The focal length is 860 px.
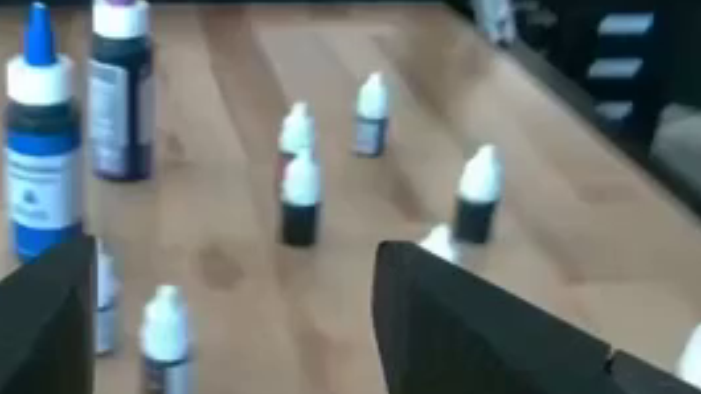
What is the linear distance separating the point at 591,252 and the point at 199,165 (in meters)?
0.203

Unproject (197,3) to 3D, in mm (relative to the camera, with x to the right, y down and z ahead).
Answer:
(-135, -170, 739)

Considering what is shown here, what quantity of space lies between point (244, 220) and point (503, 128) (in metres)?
0.201

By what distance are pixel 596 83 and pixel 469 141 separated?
443 mm

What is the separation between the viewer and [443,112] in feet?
1.874

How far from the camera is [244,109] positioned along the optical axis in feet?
1.799

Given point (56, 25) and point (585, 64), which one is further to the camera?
point (585, 64)

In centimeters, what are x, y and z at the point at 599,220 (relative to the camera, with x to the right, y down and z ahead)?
(12.2, 1.1, 46.7)

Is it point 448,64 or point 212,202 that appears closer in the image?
point 212,202

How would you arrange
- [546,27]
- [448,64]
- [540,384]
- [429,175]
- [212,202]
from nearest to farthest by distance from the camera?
1. [540,384]
2. [212,202]
3. [429,175]
4. [448,64]
5. [546,27]

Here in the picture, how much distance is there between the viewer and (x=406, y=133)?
0.537m

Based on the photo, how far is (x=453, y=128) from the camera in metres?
0.551

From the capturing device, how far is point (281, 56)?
638mm

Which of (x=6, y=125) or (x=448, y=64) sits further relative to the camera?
(x=448, y=64)

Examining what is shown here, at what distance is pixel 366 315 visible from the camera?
375 millimetres

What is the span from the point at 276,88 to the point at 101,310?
27.9cm

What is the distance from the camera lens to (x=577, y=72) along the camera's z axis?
92.1 centimetres

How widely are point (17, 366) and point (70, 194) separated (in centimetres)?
31.5

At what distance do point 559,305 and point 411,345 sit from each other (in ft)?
1.016

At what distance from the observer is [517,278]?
16.22 inches

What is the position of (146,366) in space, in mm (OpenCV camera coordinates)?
(-74, 61, 306)

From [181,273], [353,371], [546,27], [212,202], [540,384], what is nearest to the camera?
[540,384]

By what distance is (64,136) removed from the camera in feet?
1.159
